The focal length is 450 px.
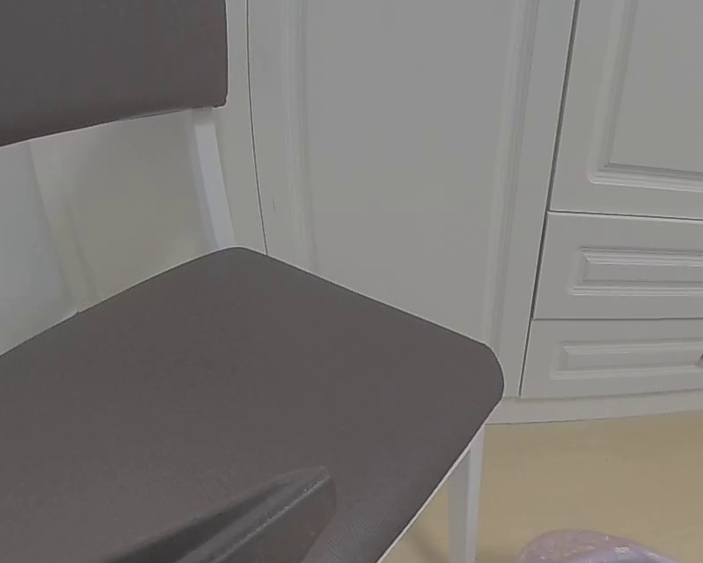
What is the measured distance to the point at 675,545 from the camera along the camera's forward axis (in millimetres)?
528

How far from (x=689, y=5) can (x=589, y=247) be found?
1.198 ft

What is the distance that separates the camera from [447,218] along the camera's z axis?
61.1cm

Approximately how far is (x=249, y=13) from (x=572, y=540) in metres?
0.692

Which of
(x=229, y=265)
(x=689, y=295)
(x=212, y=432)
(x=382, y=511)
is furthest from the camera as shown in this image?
(x=689, y=295)

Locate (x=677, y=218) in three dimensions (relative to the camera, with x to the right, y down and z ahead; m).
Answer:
(0.463, -0.092, 0.536)

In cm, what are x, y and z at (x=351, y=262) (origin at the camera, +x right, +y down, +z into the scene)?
(-0.1, -2.8, 67.4)

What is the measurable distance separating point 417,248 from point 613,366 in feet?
1.349

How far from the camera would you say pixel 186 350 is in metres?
0.385

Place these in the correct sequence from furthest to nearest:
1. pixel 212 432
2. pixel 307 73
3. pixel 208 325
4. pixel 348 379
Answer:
1. pixel 307 73
2. pixel 208 325
3. pixel 348 379
4. pixel 212 432

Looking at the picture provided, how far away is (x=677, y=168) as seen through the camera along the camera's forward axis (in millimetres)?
502

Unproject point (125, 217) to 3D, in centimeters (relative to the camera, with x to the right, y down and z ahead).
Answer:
(-34.5, -8.9, 69.7)

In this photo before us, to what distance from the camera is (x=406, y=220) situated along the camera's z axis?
62.4 cm

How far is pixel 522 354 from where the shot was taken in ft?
2.329

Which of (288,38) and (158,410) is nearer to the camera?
(158,410)

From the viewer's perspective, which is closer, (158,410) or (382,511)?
(382,511)

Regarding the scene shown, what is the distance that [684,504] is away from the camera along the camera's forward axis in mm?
578

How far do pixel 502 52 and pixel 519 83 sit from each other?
4.5 cm

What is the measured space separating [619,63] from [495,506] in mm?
690

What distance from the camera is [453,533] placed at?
0.468 meters

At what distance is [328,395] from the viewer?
12.93 inches

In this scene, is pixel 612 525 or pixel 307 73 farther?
pixel 612 525

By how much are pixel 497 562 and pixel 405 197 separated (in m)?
0.546
